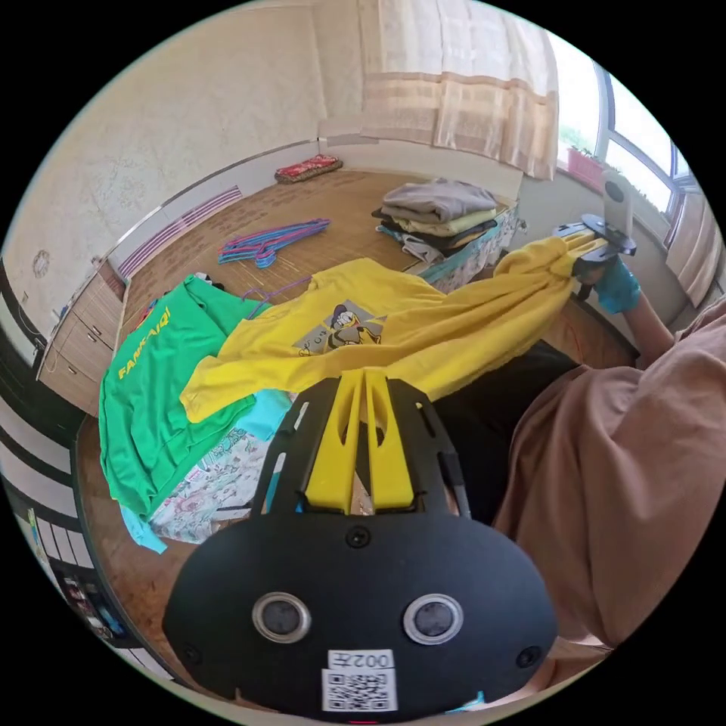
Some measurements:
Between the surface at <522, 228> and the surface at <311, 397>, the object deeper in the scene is the surface at <522, 228>.
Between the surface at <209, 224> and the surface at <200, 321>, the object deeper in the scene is the surface at <209, 224>.
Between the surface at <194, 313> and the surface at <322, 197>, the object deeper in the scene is the surface at <322, 197>.
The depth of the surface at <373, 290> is 0.54 meters.
